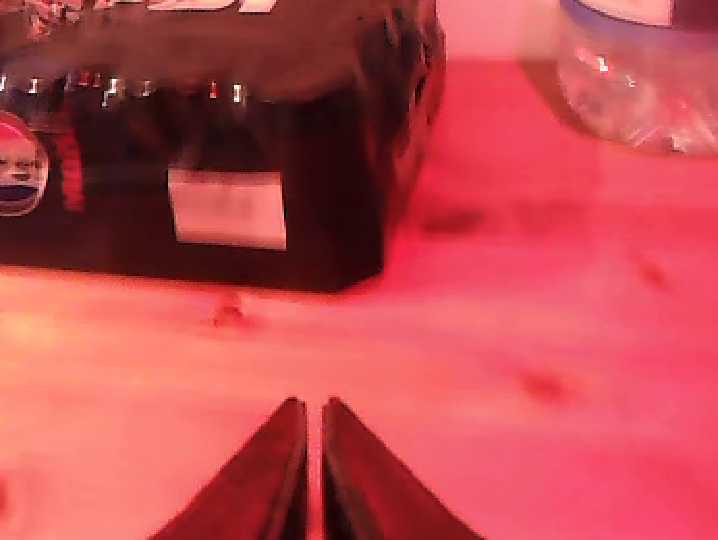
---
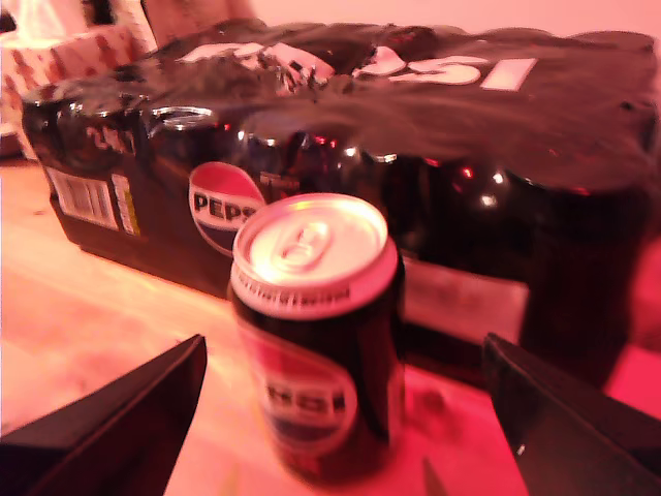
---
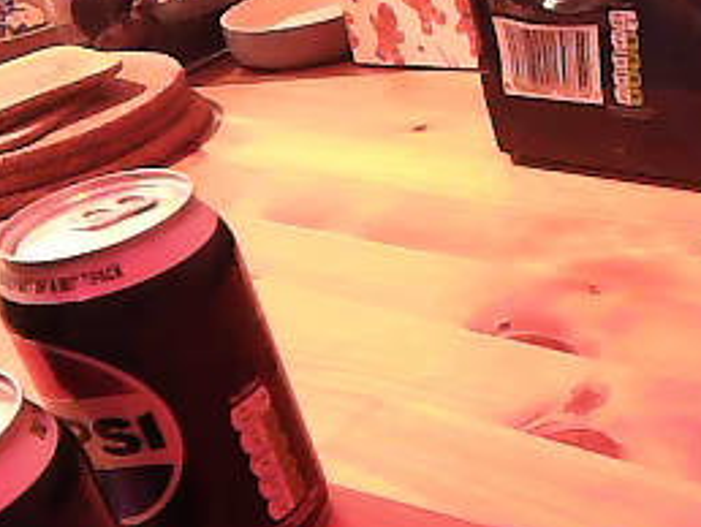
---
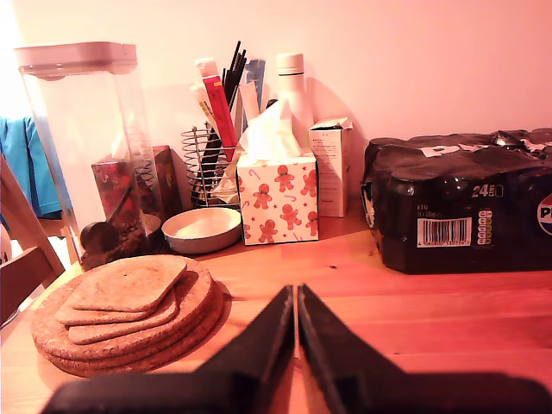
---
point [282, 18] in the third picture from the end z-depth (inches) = 19.6
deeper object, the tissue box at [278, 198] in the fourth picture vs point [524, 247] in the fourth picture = tissue box at [278, 198] in the fourth picture
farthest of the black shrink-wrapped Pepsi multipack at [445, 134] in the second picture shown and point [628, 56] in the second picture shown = point [628, 56] in the second picture shown
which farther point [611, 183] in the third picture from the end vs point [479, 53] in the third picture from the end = point [479, 53] in the third picture from the end
